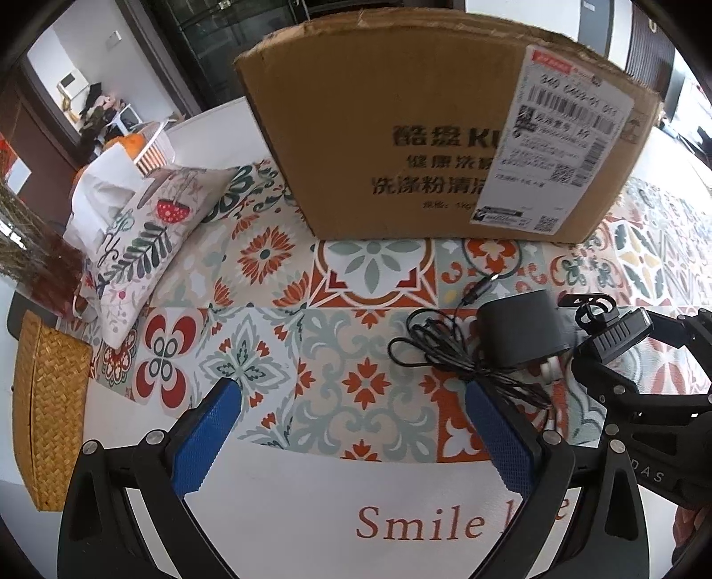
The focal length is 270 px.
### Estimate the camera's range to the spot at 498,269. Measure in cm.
About 18.2 centimeters from the camera.

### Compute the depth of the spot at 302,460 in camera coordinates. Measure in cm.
15.5 centimeters.

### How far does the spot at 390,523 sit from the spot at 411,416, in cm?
7.5 centimeters

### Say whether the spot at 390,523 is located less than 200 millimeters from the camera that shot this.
Yes

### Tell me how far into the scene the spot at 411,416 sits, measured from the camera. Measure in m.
That's 0.156 meters.

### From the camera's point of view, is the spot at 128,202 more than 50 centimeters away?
No

